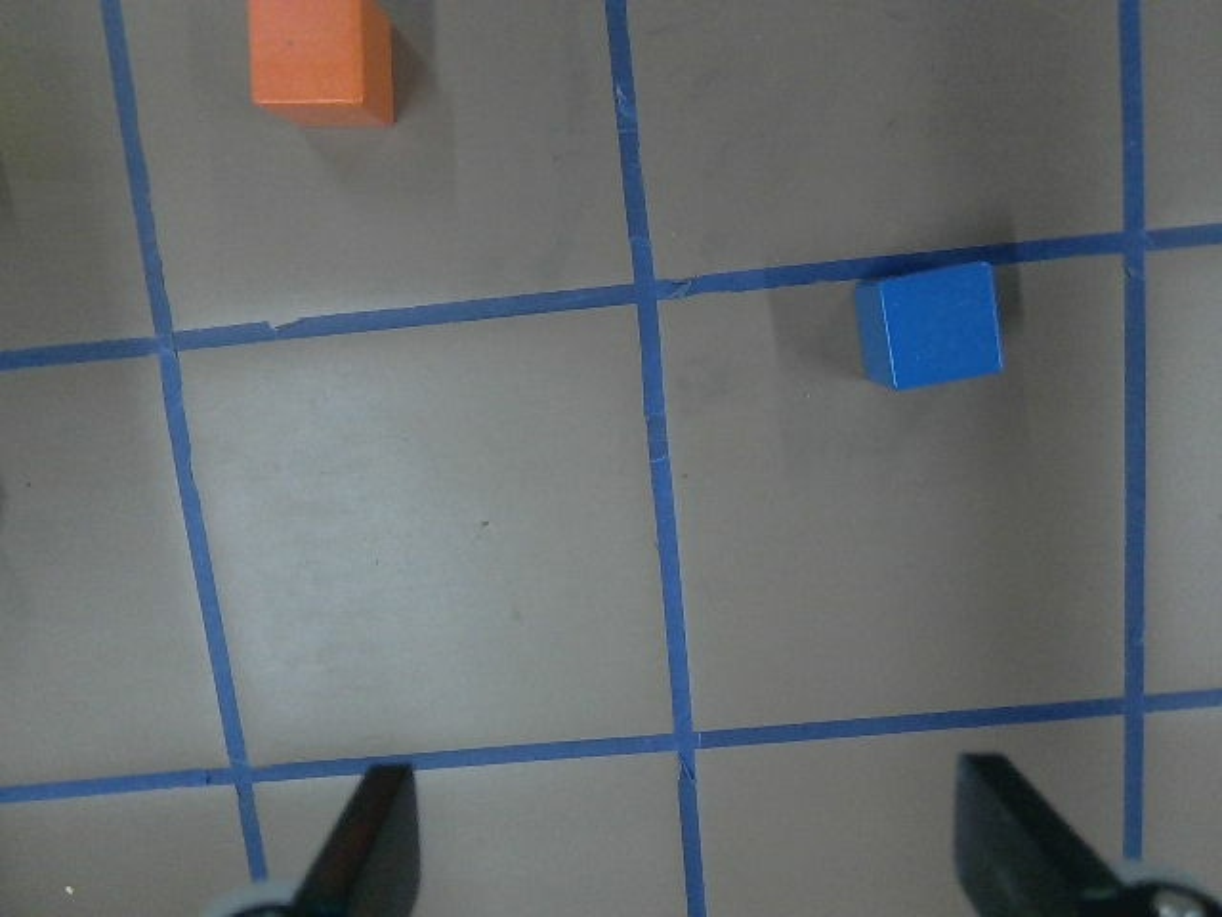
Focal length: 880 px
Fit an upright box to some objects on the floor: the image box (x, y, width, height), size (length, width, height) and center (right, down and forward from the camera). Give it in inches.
- blue cube: [855, 262, 147, 128], [2.1, 2.0, 2.0], [5.6, -2.4, 16.1] in

